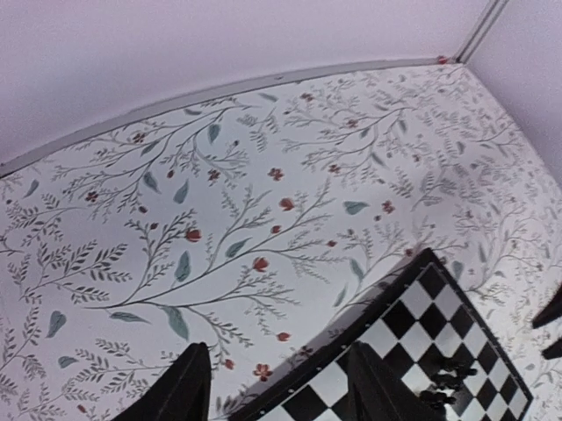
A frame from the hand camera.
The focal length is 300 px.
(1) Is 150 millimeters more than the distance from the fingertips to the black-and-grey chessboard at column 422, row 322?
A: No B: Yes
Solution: A: No
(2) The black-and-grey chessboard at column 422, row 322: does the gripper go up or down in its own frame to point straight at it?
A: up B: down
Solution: B: down
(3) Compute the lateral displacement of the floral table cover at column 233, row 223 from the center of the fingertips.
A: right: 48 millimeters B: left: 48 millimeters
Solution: B: left: 48 millimeters
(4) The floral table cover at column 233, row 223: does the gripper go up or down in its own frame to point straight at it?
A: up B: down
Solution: B: down
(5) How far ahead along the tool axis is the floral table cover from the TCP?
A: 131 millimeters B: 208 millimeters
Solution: B: 208 millimeters
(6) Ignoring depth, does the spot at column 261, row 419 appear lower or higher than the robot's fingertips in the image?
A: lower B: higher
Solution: A: lower
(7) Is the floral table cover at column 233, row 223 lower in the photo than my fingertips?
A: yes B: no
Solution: B: no
